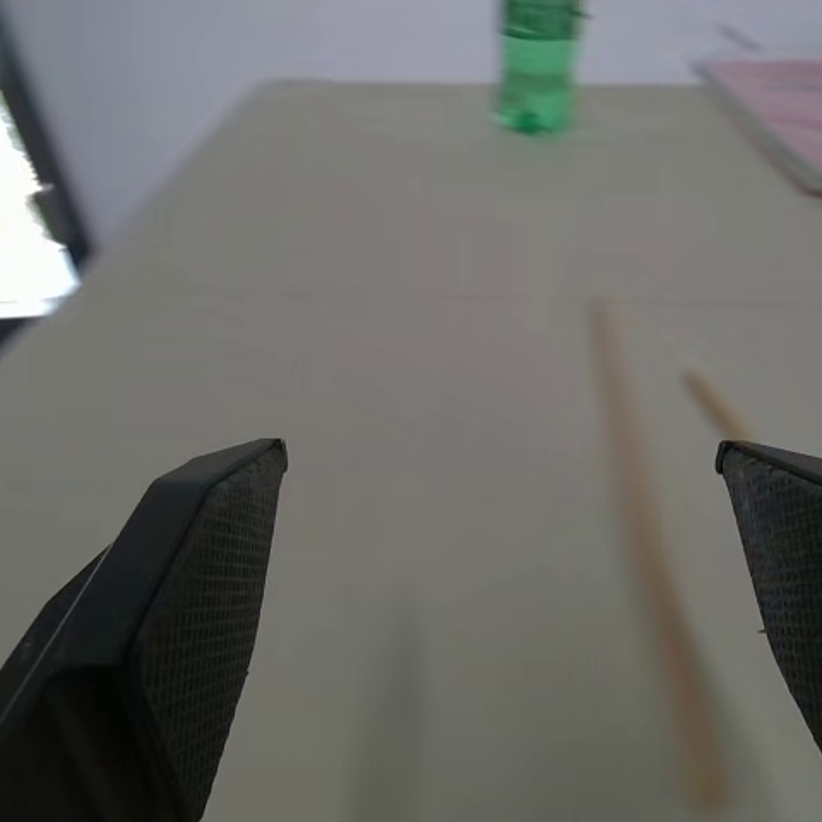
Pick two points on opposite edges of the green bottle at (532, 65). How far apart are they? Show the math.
Actual size ≈ 5.6 cm
Edges: (501, 64), (572, 68)
Size in pixels = √((572 − 501)² + (68 − 64)²) = 71 px
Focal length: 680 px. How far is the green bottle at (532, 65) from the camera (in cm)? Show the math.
Depth = focal length × actual size / size in pixels = 680 × 5.6 / 71 = 53.6 cm
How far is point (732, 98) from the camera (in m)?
0.58
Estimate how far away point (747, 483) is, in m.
0.10
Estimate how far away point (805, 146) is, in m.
0.47
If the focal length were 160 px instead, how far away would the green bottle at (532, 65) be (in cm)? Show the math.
Depth = focal length × actual size / size in pixels = 160 × 5.6 / 71 = 12.6 cm
